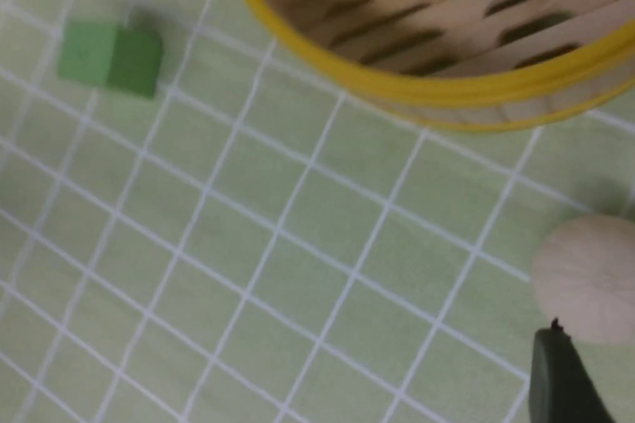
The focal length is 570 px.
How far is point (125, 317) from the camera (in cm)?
32.6
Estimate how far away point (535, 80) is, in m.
0.20
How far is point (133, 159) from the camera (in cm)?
33.0
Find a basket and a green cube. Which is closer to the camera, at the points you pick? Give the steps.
Basket: at (467, 64), depth ≈ 23.8 cm
Green cube: at (109, 60), depth ≈ 29.6 cm
Comparison: 23.8 < 29.6
Answer: basket
